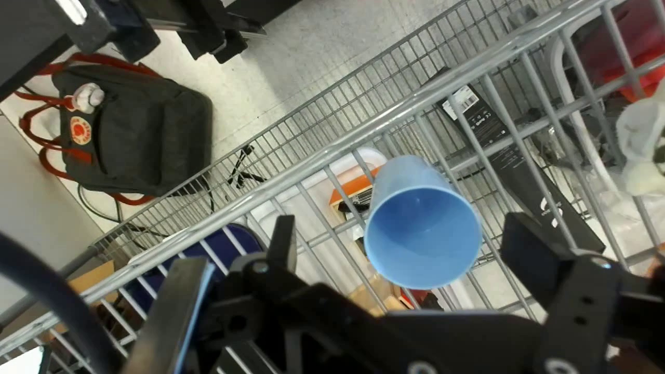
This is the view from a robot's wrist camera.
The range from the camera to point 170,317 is 92 mm.
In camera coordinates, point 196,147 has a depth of 924 mm.
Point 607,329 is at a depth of 82 mm.
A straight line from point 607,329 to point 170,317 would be 98 mm long.
